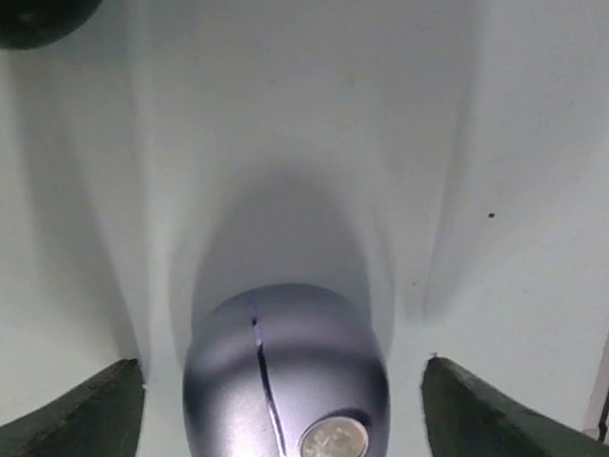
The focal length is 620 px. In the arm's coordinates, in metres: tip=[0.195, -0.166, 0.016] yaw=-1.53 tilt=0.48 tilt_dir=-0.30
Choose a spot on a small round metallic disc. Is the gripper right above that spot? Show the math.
Small round metallic disc: at (334, 442)
Going straight down, the gripper lands at: (281, 371)
Gap right in the picture ≈ 0.008 m
Gap up in the picture ≈ -0.006 m
Picture right, in the arm's axes = (cos(yaw), sin(yaw)) = (cos(-1.53), sin(-1.53)) = (0.041, -0.999)
Picture up, in the arm's axes = (-sin(yaw), cos(yaw)) = (0.999, 0.041)
Move = gap right × picture right + gap up × picture up = 0.008 × (0.041, -0.999) + (-0.006) × (0.999, 0.041) = (-0.006, -0.008) m
Target = tip + move = (0.195, -0.166) + (-0.006, -0.008) = (0.189, -0.174) m
Distance to move = √((-0.006)² + (-0.008)²) = 0.010 m
Lined up (within 0.02 m)? 0.010 < 0.02, so yes
